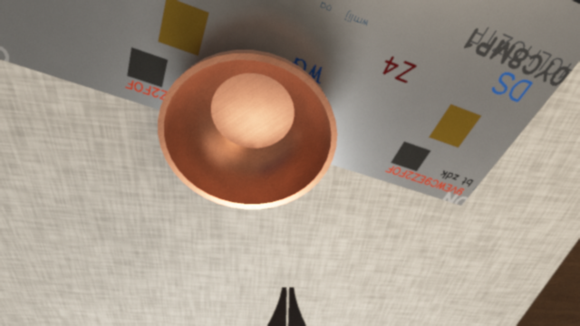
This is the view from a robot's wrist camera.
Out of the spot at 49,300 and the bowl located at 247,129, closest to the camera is the bowl located at 247,129.
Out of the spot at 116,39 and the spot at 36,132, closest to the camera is the spot at 116,39.
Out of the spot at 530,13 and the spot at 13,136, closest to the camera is the spot at 530,13.
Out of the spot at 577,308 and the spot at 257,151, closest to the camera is the spot at 257,151.
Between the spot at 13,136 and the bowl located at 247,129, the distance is 5.7 inches.
